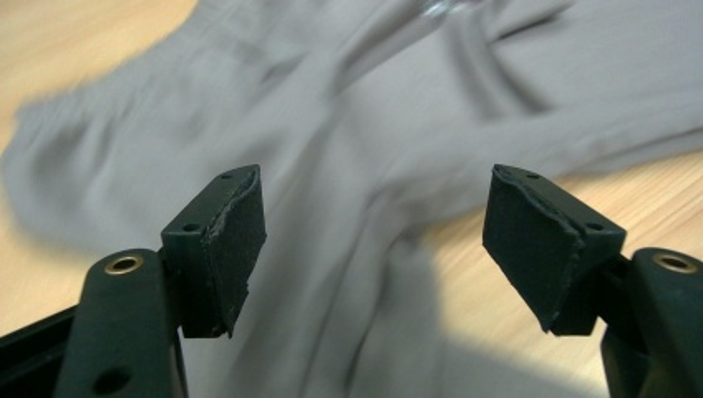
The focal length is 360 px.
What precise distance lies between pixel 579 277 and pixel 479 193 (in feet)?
0.364

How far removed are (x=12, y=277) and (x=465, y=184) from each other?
0.235 metres

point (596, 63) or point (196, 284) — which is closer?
point (196, 284)

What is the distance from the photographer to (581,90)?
205mm

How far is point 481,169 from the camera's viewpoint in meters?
0.183

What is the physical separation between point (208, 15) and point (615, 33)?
0.286 m

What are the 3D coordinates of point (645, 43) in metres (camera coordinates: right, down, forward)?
(0.180, -0.095, 0.219)

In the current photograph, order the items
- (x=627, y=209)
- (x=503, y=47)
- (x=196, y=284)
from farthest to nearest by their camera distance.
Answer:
1. (x=503, y=47)
2. (x=627, y=209)
3. (x=196, y=284)

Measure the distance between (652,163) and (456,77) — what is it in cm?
11.1

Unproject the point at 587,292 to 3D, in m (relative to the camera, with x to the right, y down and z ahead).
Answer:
(0.048, 0.019, 0.073)

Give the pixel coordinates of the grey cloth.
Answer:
(365, 166)

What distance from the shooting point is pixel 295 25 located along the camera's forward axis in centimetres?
26.0

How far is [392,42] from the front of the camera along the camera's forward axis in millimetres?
239

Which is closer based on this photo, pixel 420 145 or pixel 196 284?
pixel 196 284

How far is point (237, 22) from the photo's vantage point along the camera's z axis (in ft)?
0.887

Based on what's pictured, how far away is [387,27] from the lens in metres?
0.240

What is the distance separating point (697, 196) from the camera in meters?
0.168

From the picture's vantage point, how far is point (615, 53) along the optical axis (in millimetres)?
217
